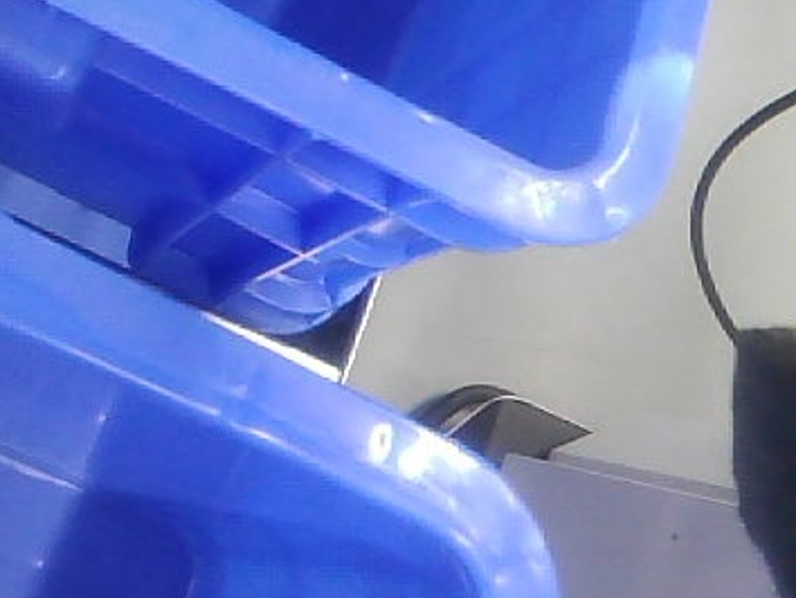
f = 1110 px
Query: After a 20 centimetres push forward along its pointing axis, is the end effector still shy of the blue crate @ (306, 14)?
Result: yes
